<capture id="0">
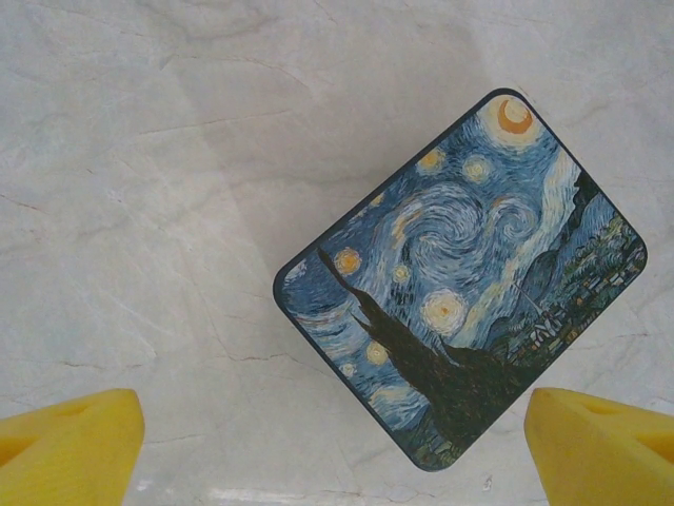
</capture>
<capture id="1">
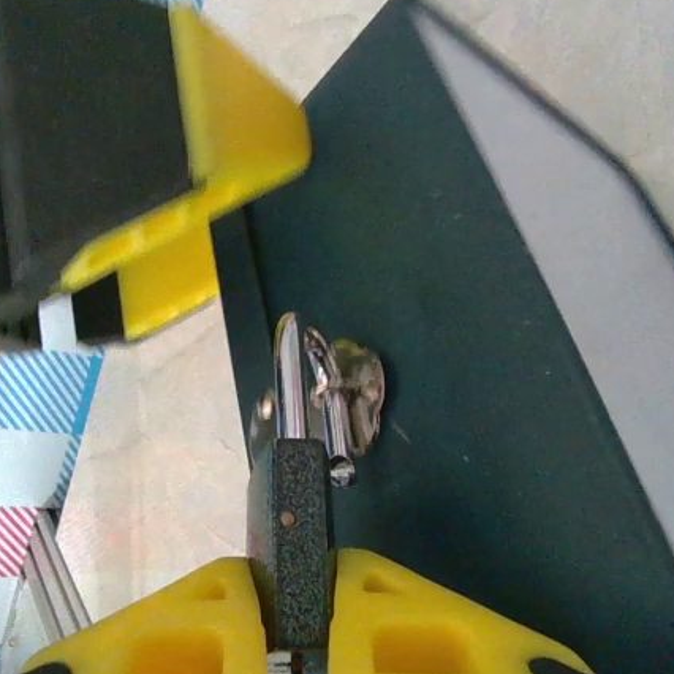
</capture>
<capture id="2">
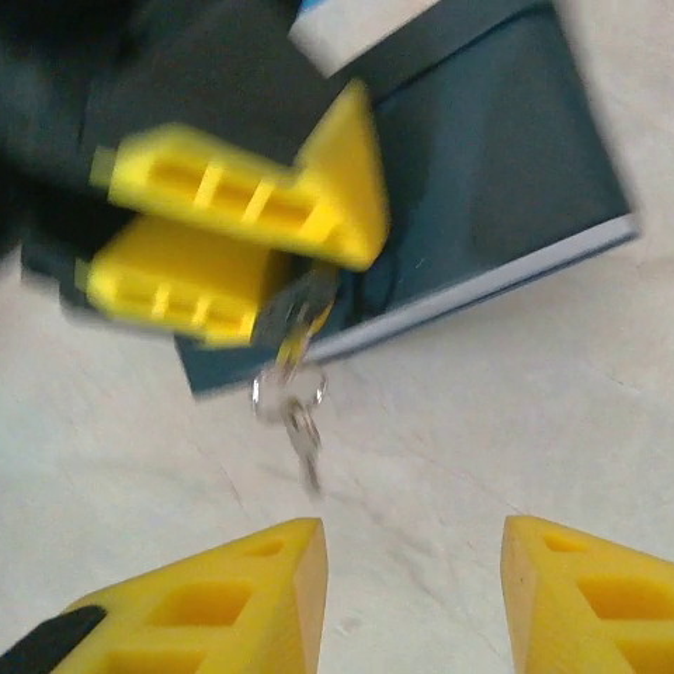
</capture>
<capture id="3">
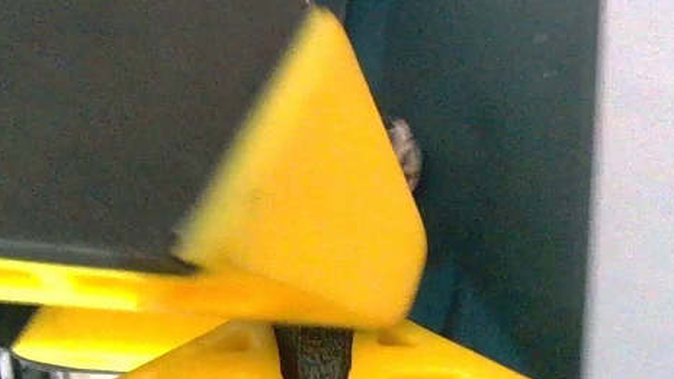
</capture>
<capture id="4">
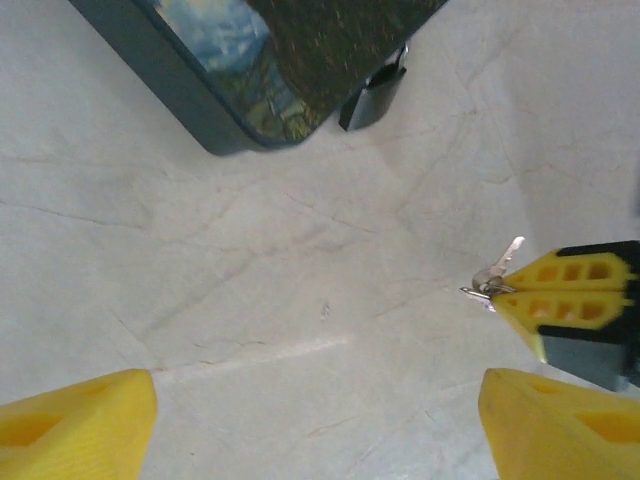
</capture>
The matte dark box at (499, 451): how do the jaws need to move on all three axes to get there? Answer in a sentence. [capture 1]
For the jaws to reach the matte dark box at (499, 451), they need to travel 30mm to the right, 19mm up and 9mm forward.
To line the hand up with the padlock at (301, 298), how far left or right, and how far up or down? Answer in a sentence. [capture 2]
Aiming the tool tip at the padlock at (301, 298) without moving forward requires 28mm to the left and 20mm up.
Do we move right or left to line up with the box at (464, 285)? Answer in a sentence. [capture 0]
Relative to my fingers, the box at (464, 285) is on my right.
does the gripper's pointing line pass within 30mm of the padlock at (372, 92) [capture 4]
nope
